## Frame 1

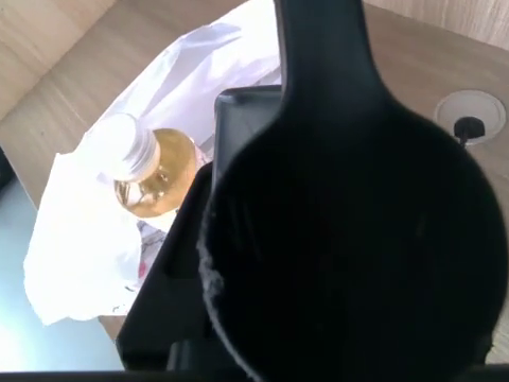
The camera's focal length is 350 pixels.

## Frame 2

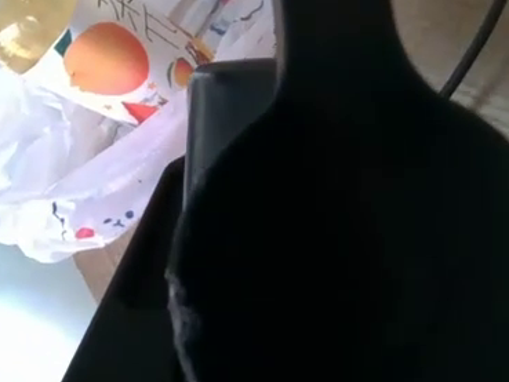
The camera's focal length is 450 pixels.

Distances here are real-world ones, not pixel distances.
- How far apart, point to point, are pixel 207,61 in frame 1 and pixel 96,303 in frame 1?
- 0.268 meters
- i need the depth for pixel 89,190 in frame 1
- 0.313 meters
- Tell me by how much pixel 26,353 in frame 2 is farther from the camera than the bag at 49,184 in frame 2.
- 1.359 meters
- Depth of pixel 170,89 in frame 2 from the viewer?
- 0.256 meters
